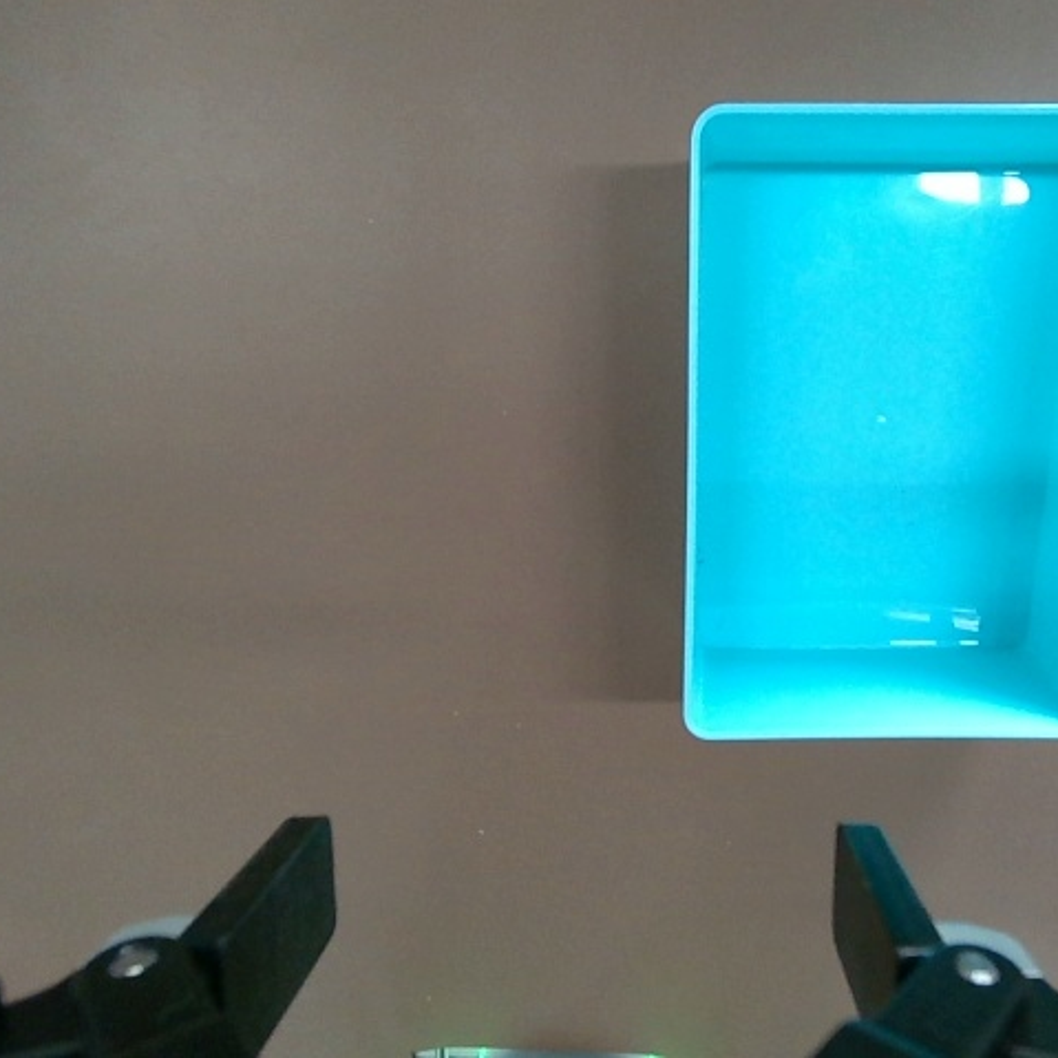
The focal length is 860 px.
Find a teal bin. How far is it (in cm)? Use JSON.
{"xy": [944, 290], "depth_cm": 50.6}
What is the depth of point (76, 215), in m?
0.494
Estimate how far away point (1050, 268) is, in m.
0.503
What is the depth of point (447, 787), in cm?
59.8
